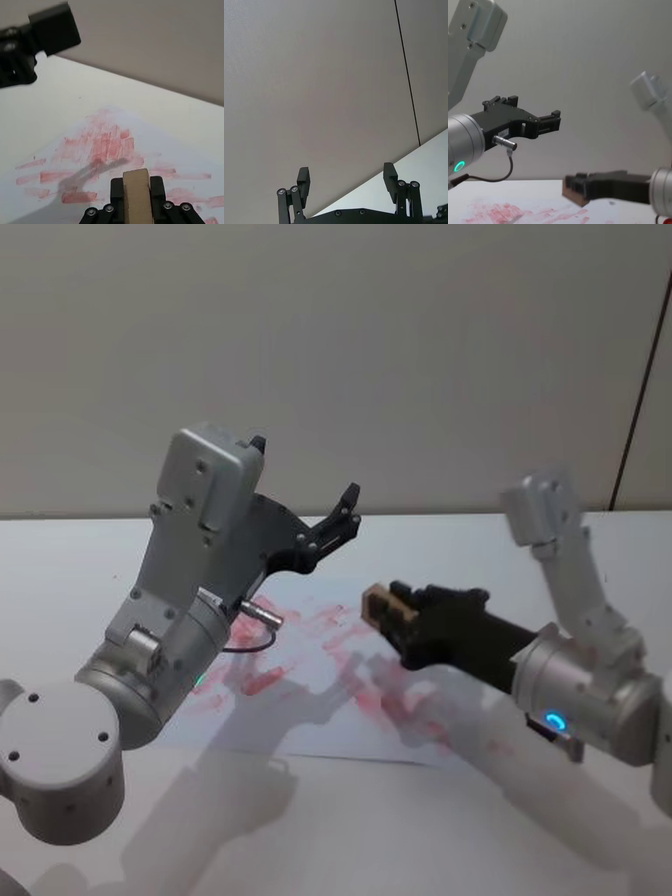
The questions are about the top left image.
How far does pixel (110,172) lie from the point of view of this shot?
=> 0.313 m
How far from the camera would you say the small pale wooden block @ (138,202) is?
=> 0.152 m
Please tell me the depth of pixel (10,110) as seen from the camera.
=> 0.469 m
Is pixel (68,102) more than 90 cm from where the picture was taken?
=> no
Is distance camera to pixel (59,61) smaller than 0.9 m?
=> yes
